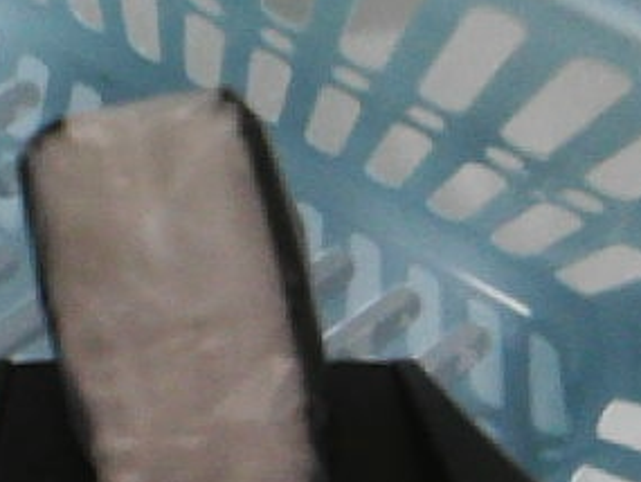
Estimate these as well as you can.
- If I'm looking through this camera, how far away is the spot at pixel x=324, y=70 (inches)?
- Approximately 10.1in.
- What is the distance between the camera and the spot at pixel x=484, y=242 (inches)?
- Approximately 12.5in.
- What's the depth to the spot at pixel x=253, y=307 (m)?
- Approximately 0.099m.
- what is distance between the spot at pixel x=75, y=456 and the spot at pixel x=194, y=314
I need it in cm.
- Approximately 1.7cm.
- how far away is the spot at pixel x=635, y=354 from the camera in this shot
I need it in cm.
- Approximately 30.4cm.
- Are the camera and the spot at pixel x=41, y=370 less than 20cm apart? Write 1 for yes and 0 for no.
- 1
